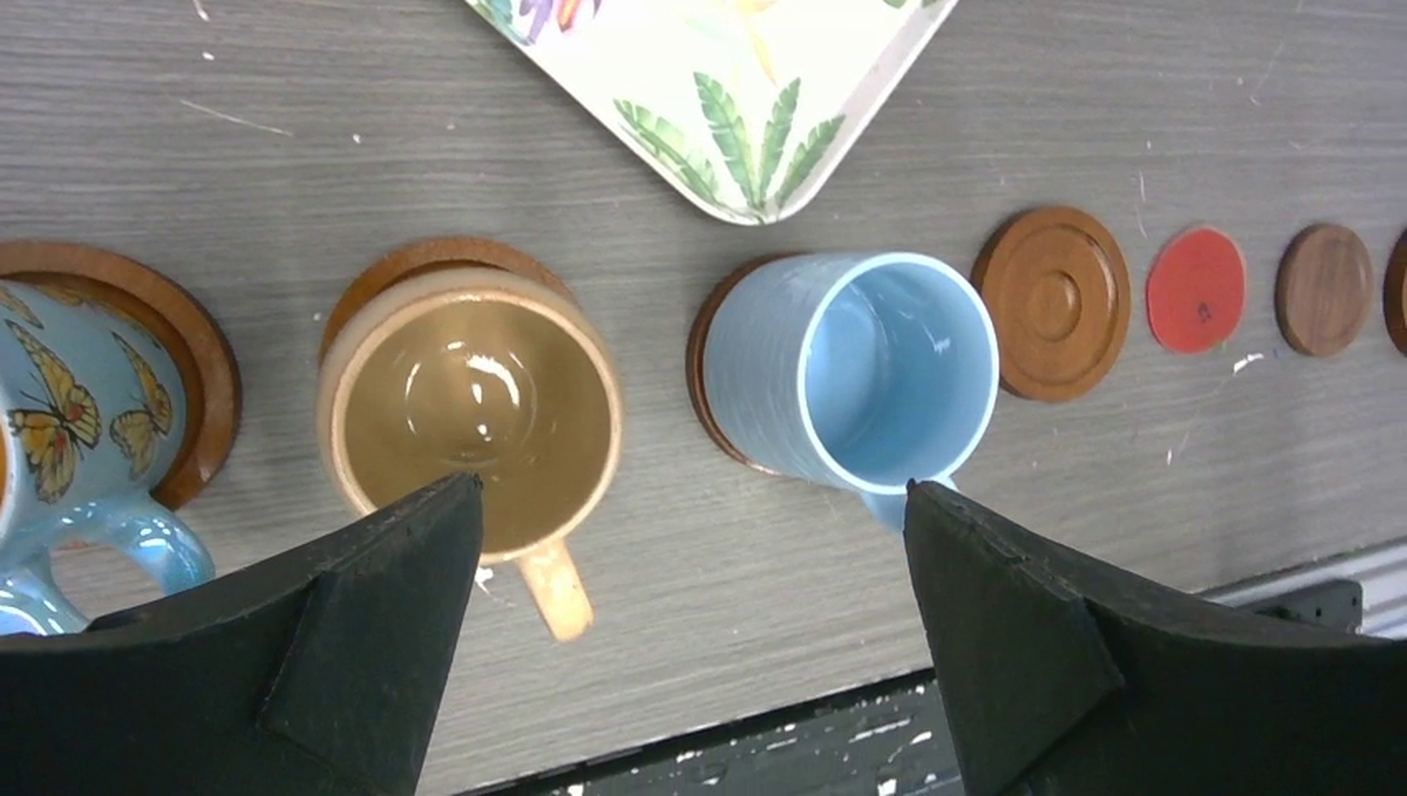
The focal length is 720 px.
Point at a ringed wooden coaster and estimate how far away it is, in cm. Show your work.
Position in the image: (1326, 266)
Edges: (1324, 224), (1324, 355)
Span in pixels = 355 - 224 = 131 px
Actual span: about 8.9 cm
Distance from the camera = focal length * actual span / span in pixels = 720 * 8.9 / 131 = 48.9 cm
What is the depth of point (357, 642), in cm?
9.5
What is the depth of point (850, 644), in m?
0.386
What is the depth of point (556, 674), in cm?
33.2
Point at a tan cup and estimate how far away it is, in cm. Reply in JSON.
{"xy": [467, 377], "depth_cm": 28.6}
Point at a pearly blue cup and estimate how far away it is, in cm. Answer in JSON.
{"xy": [851, 368], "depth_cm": 35.5}
